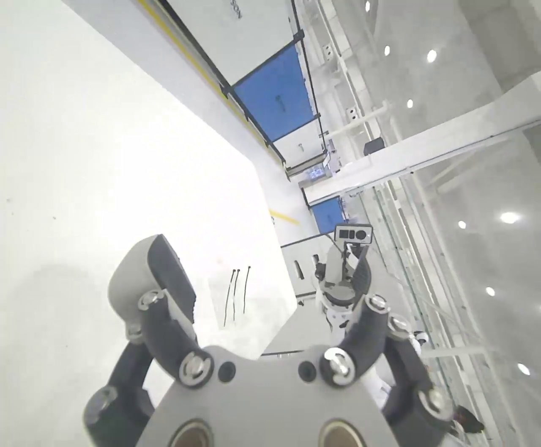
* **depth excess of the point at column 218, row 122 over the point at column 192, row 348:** 2.23 m
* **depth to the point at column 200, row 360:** 0.07 m
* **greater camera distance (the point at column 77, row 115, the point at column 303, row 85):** the point at column 303, row 85
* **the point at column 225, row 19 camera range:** 1.88 m
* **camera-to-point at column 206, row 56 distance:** 2.19 m
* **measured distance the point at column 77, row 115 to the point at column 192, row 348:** 0.33 m
